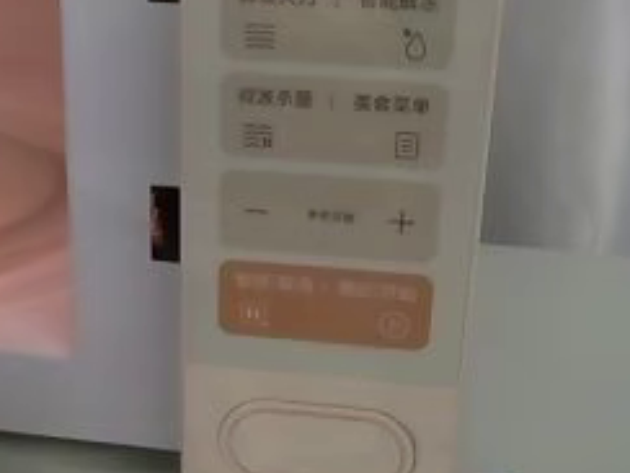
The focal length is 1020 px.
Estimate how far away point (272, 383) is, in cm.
29.1
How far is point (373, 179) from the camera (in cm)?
26.6
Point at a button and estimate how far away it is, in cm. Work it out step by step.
Pixel: (282, 443)
Endpoints: (220, 435), (415, 456)
Size in pixels = √((415 − 220)² + (456 − 435)²) = 196 px
Real size ≈ 5.7 cm
Depth = focal length × real size ÷ size in pixels = 1020 × 5.7 ÷ 196 = 29.7 cm
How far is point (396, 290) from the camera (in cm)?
27.5
